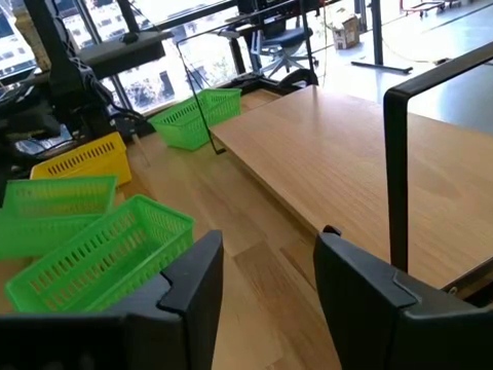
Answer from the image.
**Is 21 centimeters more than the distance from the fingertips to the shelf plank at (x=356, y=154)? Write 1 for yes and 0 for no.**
0

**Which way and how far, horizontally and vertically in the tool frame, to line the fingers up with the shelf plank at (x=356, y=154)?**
11.2 centimeters to the right; 3.5 centimeters down

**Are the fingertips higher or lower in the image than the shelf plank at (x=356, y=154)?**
lower

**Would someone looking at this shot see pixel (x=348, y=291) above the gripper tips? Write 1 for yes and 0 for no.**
0

